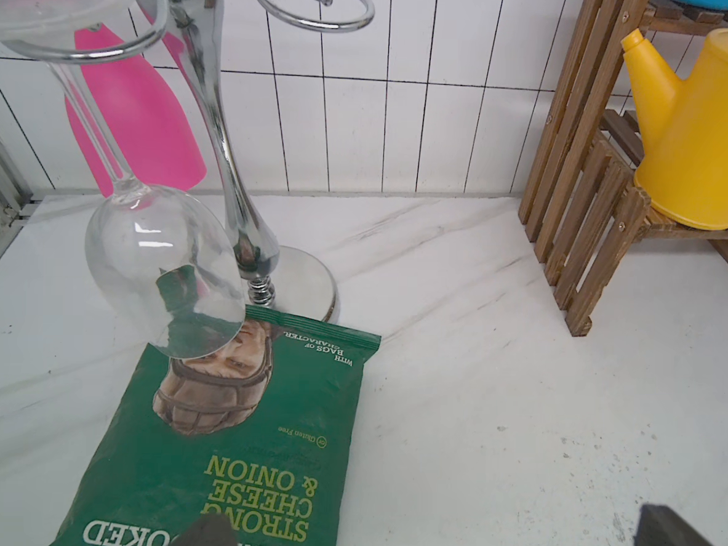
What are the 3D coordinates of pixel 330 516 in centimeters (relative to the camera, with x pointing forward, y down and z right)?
(28.6, 15.9, -2.1)

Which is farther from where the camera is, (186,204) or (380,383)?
(380,383)

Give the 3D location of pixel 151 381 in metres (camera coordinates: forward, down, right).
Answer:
(0.314, 0.073, -0.147)

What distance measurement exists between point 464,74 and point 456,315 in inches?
11.28

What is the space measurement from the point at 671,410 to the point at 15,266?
2.175ft

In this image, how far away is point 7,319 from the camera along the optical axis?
0.423 metres

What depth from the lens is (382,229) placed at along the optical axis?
1.697 feet

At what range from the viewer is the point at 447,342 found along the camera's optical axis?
0.407 metres

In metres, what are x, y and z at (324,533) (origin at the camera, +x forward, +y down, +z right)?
(0.277, 0.165, -0.025)

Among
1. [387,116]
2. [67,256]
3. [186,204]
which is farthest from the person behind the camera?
[387,116]

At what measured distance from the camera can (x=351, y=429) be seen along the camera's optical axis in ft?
1.093

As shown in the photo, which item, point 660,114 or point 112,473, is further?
point 660,114

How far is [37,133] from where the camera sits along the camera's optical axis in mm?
498

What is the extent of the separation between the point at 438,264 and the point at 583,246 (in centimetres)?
15.8

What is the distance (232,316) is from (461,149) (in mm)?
416

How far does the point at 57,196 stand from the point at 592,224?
604 millimetres

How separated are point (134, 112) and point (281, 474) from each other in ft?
0.896

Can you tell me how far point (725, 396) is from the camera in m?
0.367

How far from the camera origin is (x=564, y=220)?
43.2 cm

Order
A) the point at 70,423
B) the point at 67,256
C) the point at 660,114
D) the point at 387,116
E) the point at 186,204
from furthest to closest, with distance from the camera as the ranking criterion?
the point at 387,116 > the point at 67,256 > the point at 70,423 > the point at 660,114 > the point at 186,204

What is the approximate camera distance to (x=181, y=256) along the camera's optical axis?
0.236 meters

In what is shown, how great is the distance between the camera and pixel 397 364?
38.9 cm

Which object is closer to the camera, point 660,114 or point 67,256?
point 660,114
